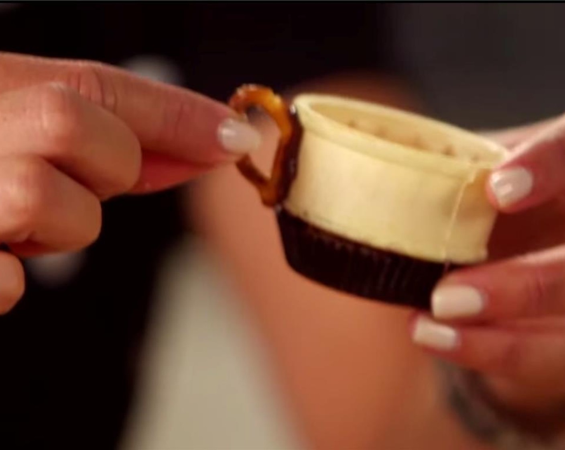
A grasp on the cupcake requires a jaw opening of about 4.5cm.
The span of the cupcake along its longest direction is 6.9cm.
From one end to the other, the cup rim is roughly 4.8cm.
